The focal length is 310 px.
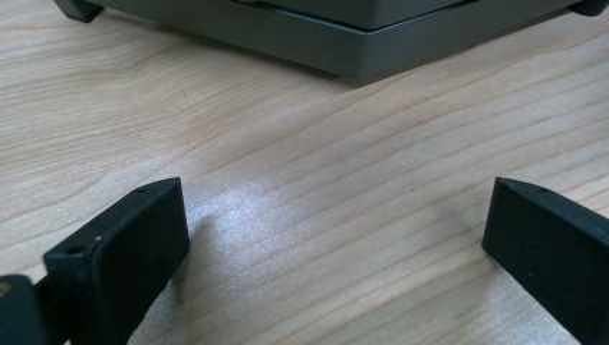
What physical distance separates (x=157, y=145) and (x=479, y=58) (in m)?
0.136

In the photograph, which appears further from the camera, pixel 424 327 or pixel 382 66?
pixel 382 66

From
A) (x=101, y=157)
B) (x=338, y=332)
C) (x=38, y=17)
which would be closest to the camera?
(x=338, y=332)

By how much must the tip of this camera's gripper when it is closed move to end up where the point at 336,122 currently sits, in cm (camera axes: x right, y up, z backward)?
(0.3, 2.6, -0.5)

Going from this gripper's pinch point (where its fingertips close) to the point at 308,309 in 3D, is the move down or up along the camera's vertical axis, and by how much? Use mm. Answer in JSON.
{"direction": "down", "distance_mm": 32}

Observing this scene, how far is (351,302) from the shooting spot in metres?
0.090

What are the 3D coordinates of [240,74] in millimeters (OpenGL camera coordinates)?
(-27, 41, -129)

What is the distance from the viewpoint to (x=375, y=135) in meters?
0.115

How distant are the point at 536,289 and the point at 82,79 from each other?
167 mm

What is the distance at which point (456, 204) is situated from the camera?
10.3 centimetres

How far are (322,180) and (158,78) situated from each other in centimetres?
8.0

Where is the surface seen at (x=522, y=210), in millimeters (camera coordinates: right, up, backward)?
(50, -9, -72)

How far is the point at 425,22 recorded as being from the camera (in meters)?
0.101

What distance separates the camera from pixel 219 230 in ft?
0.327

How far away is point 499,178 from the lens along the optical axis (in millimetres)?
81

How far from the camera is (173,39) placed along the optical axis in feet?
0.451

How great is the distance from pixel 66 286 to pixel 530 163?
0.447 feet

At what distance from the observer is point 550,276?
6.5 centimetres

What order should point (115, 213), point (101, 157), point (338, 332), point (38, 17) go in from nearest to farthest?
point (115, 213)
point (338, 332)
point (101, 157)
point (38, 17)

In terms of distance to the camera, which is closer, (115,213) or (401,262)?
(115,213)

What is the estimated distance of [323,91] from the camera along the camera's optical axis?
0.125 m

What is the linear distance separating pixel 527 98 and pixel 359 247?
0.093 metres

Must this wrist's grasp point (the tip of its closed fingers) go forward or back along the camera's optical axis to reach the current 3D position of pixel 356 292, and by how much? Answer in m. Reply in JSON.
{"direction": "back", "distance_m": 0.022}

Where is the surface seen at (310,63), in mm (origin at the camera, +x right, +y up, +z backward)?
(2, 40, -115)

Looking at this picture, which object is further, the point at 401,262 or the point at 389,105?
the point at 389,105

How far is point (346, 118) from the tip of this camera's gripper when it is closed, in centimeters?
2.9
